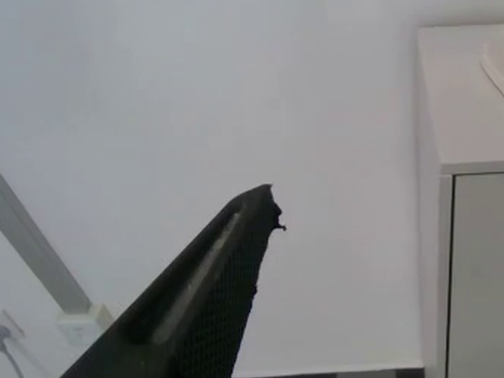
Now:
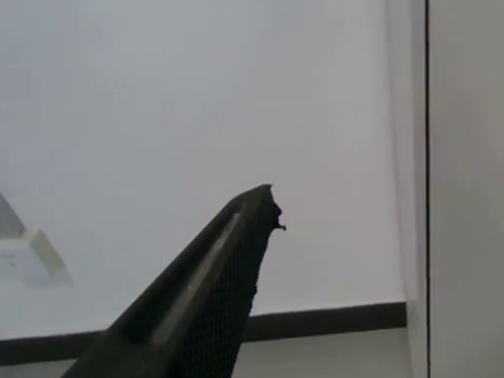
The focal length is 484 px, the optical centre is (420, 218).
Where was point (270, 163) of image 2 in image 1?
[306, 259]
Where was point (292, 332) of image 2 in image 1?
out of view
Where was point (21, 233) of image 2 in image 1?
[88, 308]
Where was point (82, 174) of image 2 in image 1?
[143, 265]
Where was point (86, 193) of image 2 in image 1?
[145, 279]
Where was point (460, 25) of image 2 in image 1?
[479, 255]
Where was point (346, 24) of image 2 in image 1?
[378, 154]
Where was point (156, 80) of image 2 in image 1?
[211, 196]
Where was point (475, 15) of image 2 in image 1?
[491, 248]
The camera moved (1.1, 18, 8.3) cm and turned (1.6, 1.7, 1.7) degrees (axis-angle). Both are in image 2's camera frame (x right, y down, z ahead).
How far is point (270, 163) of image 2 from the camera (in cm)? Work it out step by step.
Match in image 1: (306, 259)
Lens distortion: small
Without the rotation = (306, 259) rotated by (-1.6, -1.7, -1.7) degrees = (292, 277)
Parallax in y = 277 − 163 = 114 px
Pixels from centre = 277 − 218 = 59 px
Depth = (focal length × move down − pixels from centre × move ahead) ÷ parallax = (484 × 18 − 59 × 8.3) ÷ 114 = (8712 − 489.7) ÷ 114 = 8222.3 ÷ 114 = 72.1 cm
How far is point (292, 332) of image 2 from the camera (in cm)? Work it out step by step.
Match in image 1: out of view, so can't triangulate
Estimated depth ≈ 95.5 cm
